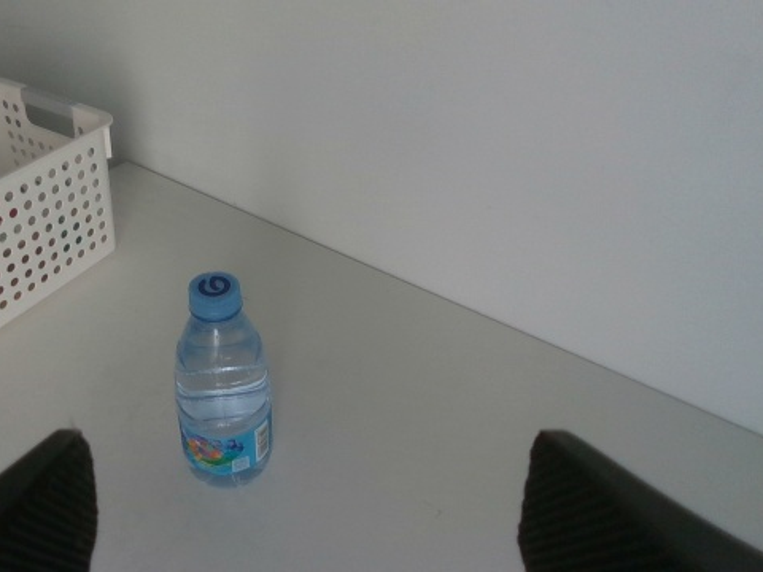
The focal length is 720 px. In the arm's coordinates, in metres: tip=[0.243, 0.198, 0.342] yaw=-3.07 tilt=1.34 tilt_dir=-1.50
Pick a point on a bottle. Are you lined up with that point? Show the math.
Bottle: at (224, 398)
Where the gripper would land, going straight down: below the image
Offset right in the image ≈ -0.038 m
Offset up in the image ≈ 0.255 m
Image right, in the arm's axes = (cos(yaw), sin(yaw)) = (cos(-3.07), sin(-3.07)) = (-0.997, -0.072)
Image up, in the arm's axes = (-sin(yaw), cos(yaw)) = (0.072, -0.997)
Move = offset right * image right + offset up * image up = -0.038 * (-0.997, -0.072) + 0.255 * (0.072, -0.997) = (0.056, -0.251) m
Target = tip + move = (0.243, 0.198) + (0.056, -0.251) = (0.299, -0.053) m
Length of the move = sqrt(0.056^2 + (-0.251)^2) = 0.257 m
Lined up (within 0.02 m)? 0.257 >= 0.02, so no
